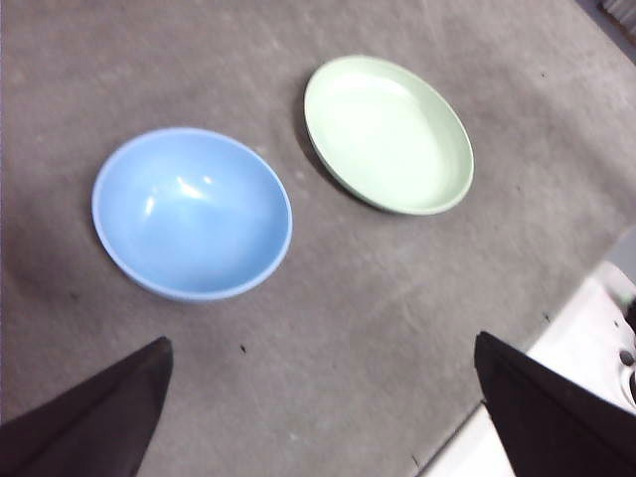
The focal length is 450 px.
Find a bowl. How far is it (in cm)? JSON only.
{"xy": [193, 211], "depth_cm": 36.8}
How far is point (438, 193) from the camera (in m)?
0.489
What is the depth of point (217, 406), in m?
0.318
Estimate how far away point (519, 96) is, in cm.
65.1
